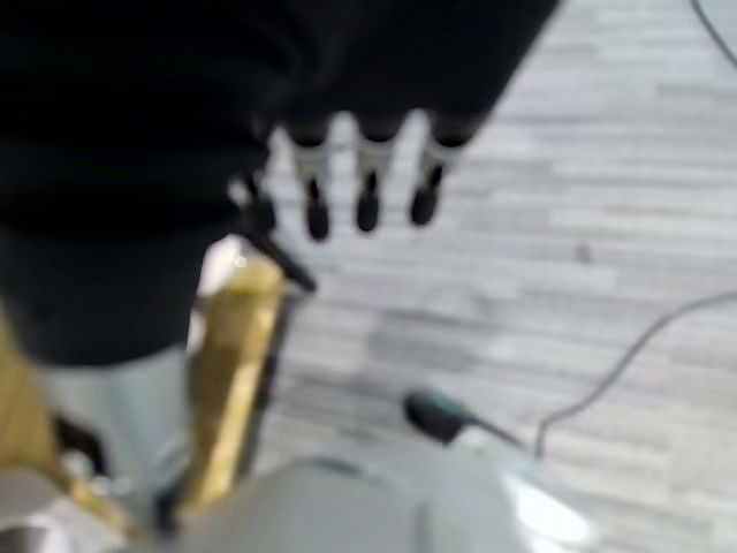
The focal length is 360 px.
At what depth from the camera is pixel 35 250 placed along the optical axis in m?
0.071

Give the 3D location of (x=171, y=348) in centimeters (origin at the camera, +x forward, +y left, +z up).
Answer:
(10.2, 5.0, -1.5)

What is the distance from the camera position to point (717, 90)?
65.5 cm

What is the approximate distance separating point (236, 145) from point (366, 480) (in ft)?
0.529

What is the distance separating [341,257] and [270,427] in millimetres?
366

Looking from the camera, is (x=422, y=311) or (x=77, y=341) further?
(x=422, y=311)

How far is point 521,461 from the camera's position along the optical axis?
1.069 feet

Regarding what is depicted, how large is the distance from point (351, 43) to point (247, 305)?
628 mm

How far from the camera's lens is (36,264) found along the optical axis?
0.240ft

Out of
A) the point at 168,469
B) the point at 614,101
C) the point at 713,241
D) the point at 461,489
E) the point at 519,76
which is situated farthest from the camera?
the point at 519,76

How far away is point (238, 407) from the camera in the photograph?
604mm

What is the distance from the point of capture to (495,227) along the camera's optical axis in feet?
2.272

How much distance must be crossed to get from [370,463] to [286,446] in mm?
546

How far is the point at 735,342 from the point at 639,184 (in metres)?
0.295

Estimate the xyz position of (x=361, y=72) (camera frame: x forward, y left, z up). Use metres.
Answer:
(0.077, -0.002, 0.047)

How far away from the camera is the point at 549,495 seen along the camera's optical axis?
28.8cm

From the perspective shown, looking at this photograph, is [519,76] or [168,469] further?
[519,76]

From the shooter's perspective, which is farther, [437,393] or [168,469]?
[437,393]

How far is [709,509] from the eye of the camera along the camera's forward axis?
0.493m

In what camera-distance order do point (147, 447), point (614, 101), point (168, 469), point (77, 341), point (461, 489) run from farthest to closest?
1. point (614, 101)
2. point (461, 489)
3. point (168, 469)
4. point (147, 447)
5. point (77, 341)

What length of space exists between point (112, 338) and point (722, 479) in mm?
752

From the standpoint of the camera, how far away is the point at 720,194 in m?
0.606

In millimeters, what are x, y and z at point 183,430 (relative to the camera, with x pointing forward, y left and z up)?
(133, 61, -50)
